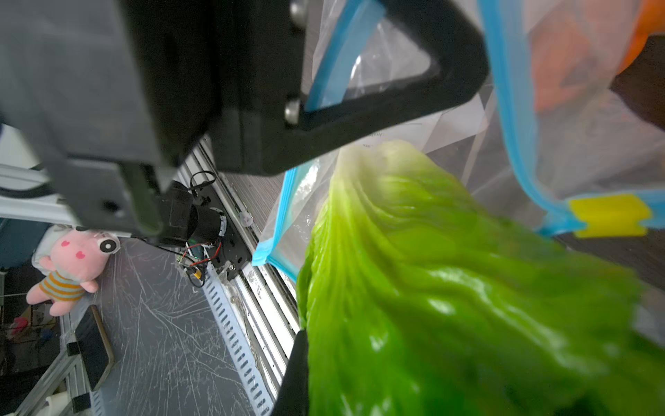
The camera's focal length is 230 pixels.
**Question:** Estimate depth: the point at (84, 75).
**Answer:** about 1.4 in

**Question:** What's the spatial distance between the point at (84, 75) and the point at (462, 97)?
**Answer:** about 3.6 in

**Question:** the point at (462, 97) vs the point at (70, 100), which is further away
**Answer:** the point at (462, 97)

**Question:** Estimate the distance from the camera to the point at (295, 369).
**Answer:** about 2.8 in

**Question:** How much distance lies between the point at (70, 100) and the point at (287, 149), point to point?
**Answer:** about 1.7 in

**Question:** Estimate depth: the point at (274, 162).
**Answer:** about 2.8 in

